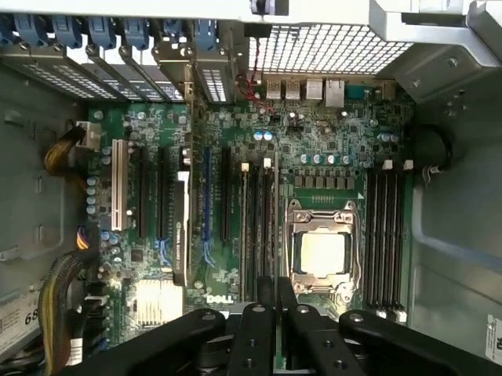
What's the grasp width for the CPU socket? Somewhere near 70 millimeters.
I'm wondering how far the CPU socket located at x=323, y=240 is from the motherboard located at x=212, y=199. approx 116 millimeters
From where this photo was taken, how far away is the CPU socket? I'd estimate 301 millimeters.
